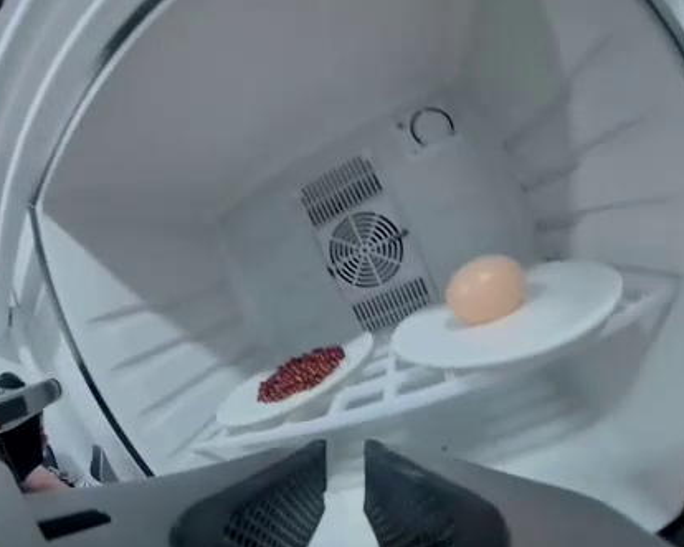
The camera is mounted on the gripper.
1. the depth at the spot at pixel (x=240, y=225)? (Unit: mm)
311 mm
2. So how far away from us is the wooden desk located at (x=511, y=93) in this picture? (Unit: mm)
There isn't a wooden desk in this view.
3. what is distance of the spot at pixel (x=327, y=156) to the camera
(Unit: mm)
276 mm
